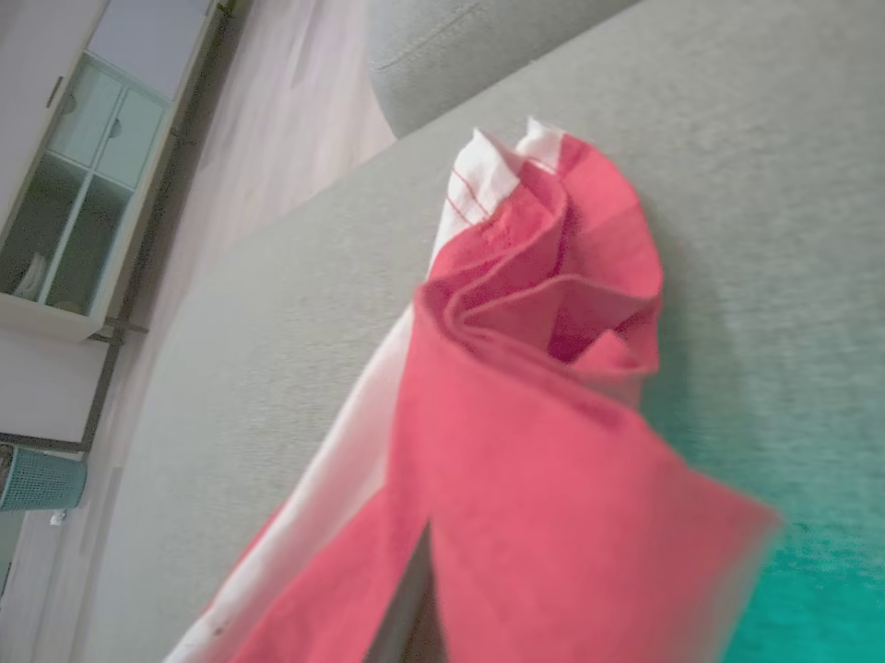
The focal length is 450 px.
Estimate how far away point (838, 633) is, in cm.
7.4
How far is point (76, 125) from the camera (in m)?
1.575
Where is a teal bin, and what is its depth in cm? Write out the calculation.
Position in the image: (44, 480)
Endpoints: (38, 509), (51, 455)
Size in the image = √((51 - 38)² + (509 - 455)²) = 56 px
Real size ≈ 21.1 cm
Distance = focal length × real size / size in the image = 450 × 21.1 / 56 = 169.6 cm
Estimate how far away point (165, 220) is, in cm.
202.3
